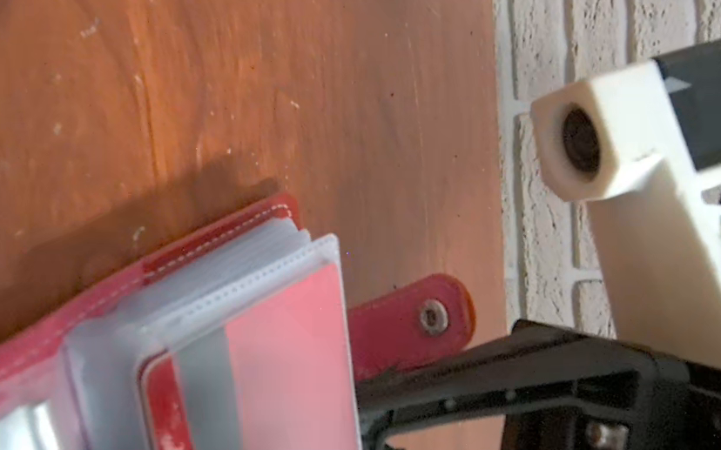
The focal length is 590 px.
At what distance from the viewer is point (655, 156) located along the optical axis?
0.167 m

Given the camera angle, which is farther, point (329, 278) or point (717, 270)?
point (717, 270)

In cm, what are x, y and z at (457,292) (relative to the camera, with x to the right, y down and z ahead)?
(2.7, 1.9, 17.4)

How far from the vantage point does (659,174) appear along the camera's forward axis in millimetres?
169

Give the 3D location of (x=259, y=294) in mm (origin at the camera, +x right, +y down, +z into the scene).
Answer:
(-19, 13, 109)

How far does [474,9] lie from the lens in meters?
0.421

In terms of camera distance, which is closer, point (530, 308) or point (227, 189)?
point (227, 189)

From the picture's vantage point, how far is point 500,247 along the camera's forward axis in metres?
0.520

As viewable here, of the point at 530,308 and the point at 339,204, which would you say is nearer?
the point at 339,204

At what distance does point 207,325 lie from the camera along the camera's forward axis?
0.315ft

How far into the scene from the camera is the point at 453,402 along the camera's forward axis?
15.9 cm

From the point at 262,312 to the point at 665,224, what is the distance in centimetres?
12.3

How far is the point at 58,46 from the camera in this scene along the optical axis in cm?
9.2

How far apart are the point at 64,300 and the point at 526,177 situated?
1.720 feet

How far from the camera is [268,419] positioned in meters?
0.109

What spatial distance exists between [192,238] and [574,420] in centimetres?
11.0

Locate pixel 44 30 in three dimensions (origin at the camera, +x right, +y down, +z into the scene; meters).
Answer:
(-0.051, -0.029, 0.089)

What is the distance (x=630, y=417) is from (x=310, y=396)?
0.084m

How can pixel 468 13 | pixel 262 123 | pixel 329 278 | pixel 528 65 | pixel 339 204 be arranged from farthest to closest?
pixel 528 65 → pixel 468 13 → pixel 339 204 → pixel 262 123 → pixel 329 278

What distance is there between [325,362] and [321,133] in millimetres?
82

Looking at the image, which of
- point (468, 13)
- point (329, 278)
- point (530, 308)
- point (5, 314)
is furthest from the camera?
point (530, 308)

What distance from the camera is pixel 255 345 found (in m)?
0.106

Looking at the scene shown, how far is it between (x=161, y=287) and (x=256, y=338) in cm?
1.9
